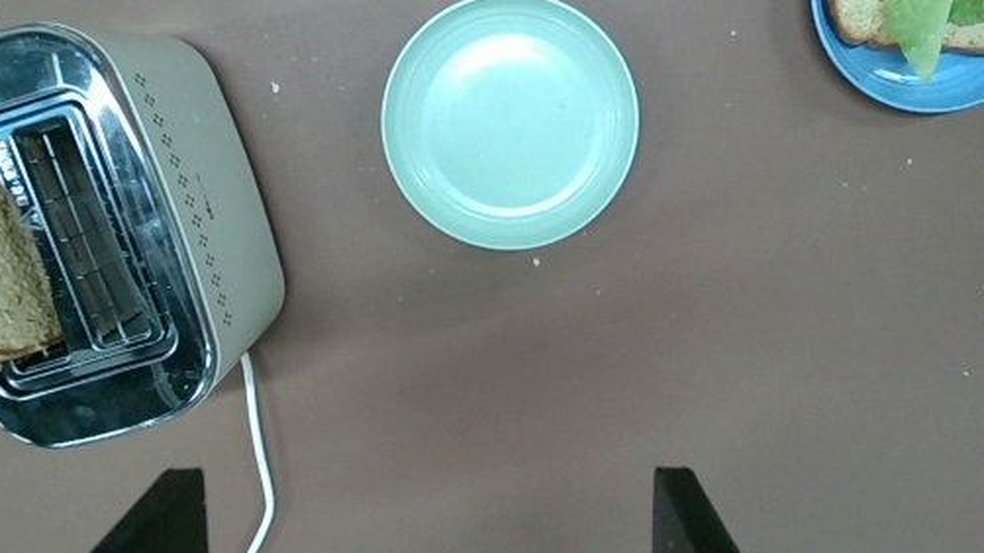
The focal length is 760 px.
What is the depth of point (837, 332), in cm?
63.4
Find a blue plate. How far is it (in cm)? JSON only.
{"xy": [969, 79], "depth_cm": 58.7}
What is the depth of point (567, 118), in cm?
60.1
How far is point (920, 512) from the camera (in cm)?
66.0
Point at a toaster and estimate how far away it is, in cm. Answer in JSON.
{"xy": [106, 134], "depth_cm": 43.2}
